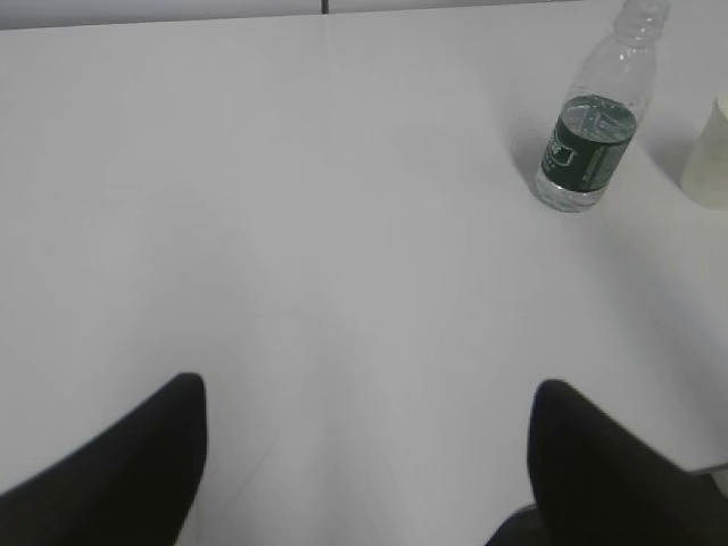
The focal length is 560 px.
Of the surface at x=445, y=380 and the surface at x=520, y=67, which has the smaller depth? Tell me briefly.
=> The surface at x=445, y=380.
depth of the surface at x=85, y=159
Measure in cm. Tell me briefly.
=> 48.8 cm from the camera.
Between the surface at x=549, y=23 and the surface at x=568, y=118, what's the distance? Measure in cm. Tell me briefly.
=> About 31.4 cm, straight-line.
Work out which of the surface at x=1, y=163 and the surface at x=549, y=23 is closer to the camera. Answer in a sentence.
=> It looks like the surface at x=1, y=163 is nearer.
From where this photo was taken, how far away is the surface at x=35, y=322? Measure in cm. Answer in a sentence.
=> The surface at x=35, y=322 sits about 38.2 cm away.
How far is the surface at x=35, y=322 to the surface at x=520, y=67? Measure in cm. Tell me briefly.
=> Estimated: 50.2 cm.
